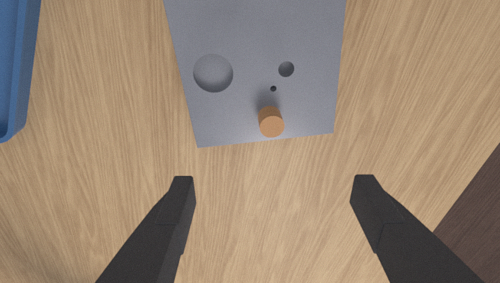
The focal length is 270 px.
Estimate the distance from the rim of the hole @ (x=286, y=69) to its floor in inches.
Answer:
0.3
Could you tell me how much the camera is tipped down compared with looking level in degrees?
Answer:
57
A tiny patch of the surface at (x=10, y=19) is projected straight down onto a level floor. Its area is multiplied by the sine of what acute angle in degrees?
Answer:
90
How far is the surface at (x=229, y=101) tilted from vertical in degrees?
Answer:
90
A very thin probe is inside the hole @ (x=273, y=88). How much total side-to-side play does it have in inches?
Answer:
0.2
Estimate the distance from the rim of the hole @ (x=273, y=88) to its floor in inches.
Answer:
0.3
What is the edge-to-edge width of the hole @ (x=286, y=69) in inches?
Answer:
0.5
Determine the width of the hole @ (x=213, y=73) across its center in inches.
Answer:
1.2
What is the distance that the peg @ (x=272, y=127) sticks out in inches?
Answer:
0.7
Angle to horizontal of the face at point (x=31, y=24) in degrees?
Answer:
90
